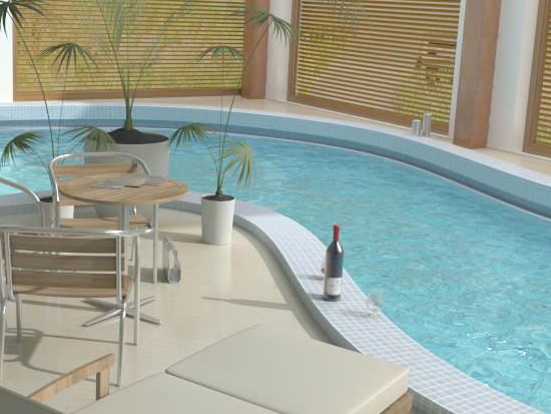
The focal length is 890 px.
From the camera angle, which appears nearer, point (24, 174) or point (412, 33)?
point (24, 174)

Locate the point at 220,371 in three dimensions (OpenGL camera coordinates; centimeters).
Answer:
(-20, -59, -323)

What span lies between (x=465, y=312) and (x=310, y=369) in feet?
9.86

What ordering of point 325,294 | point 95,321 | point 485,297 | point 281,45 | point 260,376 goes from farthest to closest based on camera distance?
1. point 281,45
2. point 485,297
3. point 325,294
4. point 95,321
5. point 260,376

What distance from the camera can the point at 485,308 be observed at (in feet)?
20.1

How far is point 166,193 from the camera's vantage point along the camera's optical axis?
468 cm

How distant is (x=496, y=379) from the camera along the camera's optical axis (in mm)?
4998

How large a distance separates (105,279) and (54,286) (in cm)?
24

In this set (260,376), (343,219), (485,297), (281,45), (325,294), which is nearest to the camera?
(260,376)

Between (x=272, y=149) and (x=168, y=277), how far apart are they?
21.3 feet

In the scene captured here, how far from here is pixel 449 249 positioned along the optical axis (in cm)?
755

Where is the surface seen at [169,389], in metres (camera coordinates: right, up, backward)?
(-0.36, -0.62, -3.06)

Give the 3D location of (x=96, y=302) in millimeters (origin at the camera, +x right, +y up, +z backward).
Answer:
(-1014, -539, -5035)

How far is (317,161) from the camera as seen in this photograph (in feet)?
36.5

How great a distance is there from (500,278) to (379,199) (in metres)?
2.56

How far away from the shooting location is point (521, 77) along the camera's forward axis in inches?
425

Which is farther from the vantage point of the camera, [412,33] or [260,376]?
[412,33]

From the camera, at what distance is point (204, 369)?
3244mm

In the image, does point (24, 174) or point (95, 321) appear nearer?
point (95, 321)

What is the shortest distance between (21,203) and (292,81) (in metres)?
8.58

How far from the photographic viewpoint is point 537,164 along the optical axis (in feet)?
33.7

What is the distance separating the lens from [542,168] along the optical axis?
1003 cm

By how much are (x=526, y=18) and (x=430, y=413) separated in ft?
25.4
